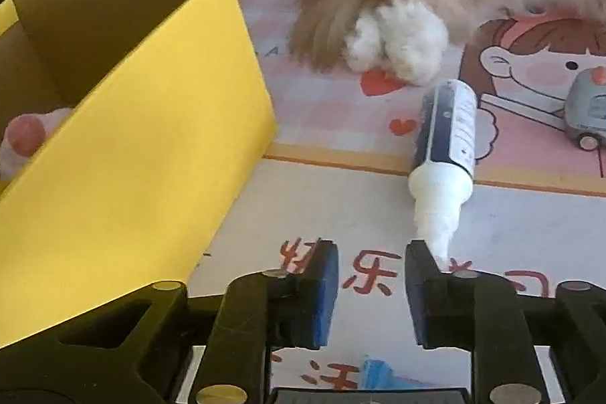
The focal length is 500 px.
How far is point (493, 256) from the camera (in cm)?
23.1
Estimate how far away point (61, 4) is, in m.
0.300
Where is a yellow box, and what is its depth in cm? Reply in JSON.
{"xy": [120, 206], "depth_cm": 19.3}
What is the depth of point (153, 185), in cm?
21.3
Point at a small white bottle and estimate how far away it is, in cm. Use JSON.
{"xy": [443, 166], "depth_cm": 23.7}
